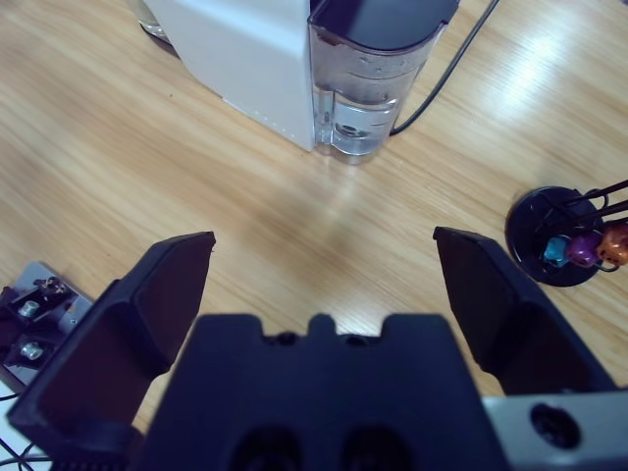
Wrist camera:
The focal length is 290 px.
<question>camera to the spot at pixel (103, 14) distance pls
a) 366 mm
b) 1316 mm
c) 2493 mm
d) 694 mm</question>
<answer>a</answer>
<question>Looking at this photo, what's the depth of the spot at pixel (129, 195)?
a) 842 mm
b) 529 mm
c) 332 mm</question>
<answer>c</answer>
<question>Taking the spot at pixel (415, 75) as the closer one, how much farther is the spot at pixel (494, 117)?
a) 133 mm
b) 268 mm</question>
<answer>a</answer>
<question>Does the spot at pixel (563, 165) sit beyond the 800 mm mark from the camera?
a) No
b) Yes</question>
<answer>a</answer>
